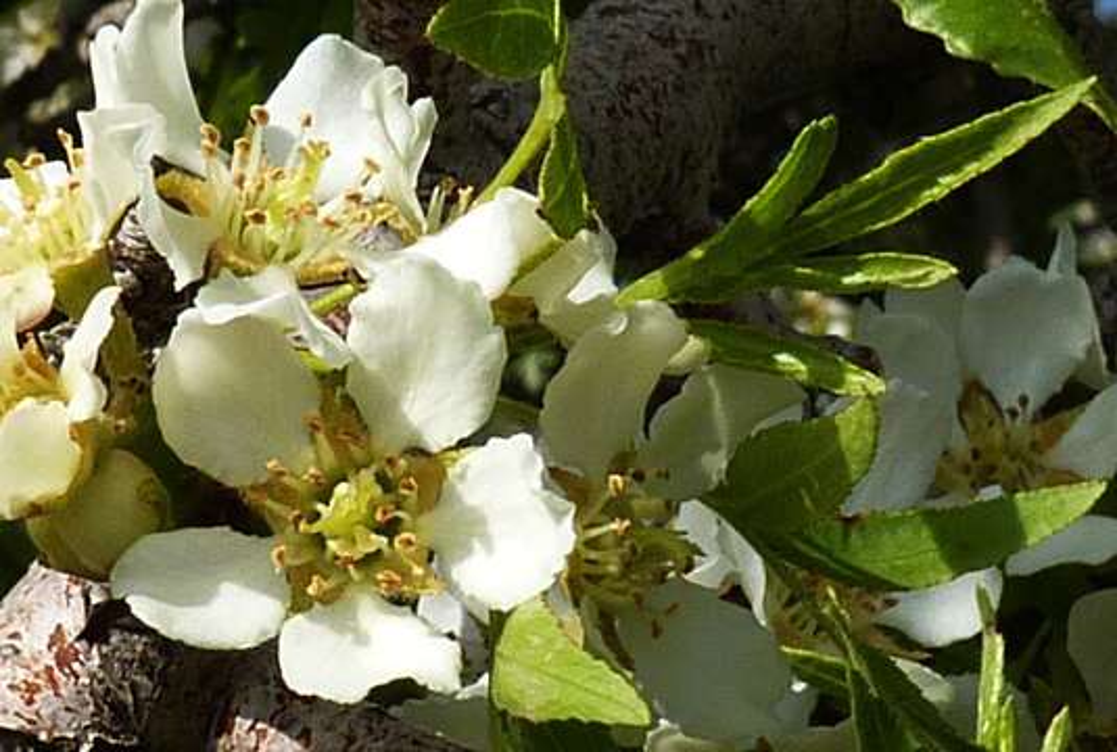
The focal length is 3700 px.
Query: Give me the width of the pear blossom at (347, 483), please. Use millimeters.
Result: 29 mm
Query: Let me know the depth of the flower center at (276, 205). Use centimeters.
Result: 26.9 cm
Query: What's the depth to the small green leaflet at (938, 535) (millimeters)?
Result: 254 mm
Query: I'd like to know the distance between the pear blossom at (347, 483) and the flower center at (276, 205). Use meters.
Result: 0.023 m
